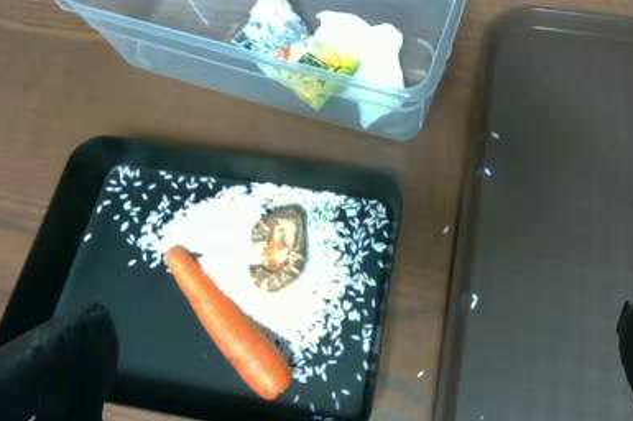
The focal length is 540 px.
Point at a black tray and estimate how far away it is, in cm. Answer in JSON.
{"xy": [176, 377], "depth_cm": 38.3}
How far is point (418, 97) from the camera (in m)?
0.367
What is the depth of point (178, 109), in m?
0.483
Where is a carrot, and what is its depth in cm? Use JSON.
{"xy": [250, 351], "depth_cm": 36.5}
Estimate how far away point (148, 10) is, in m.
0.524
